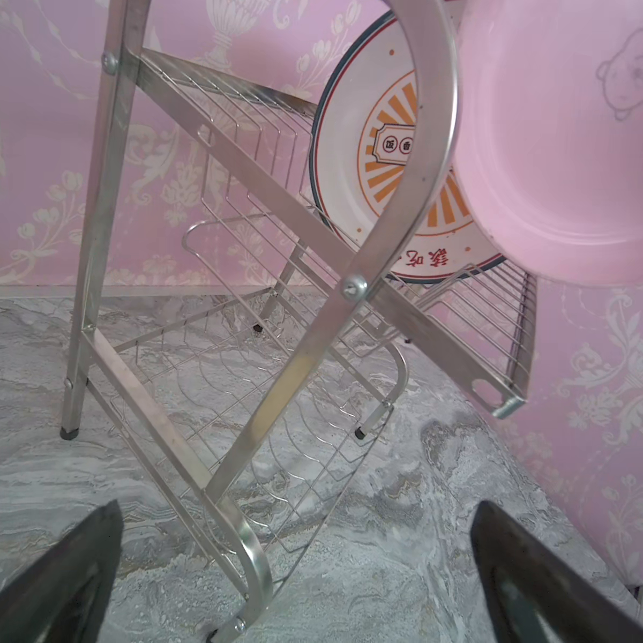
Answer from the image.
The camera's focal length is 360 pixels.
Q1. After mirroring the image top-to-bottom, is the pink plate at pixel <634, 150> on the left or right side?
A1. right

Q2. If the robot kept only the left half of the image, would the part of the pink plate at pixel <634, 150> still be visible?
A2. no

